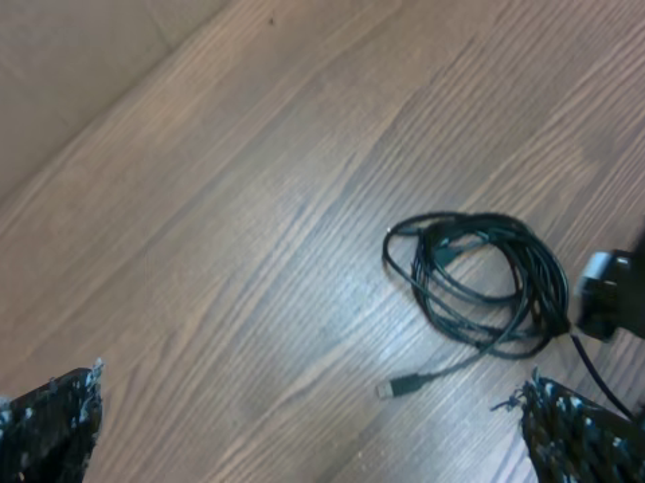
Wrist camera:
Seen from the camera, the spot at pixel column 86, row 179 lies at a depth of 48.4 centimetres.
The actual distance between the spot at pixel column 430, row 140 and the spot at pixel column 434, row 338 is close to 20.3 centimetres.
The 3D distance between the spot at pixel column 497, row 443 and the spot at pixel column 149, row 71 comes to 53.7 centimetres.
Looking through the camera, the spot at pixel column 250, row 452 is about 39.0 centimetres away.
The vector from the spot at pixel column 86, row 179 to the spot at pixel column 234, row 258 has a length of 20.0 centimetres.
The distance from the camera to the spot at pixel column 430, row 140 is 45.8 centimetres.
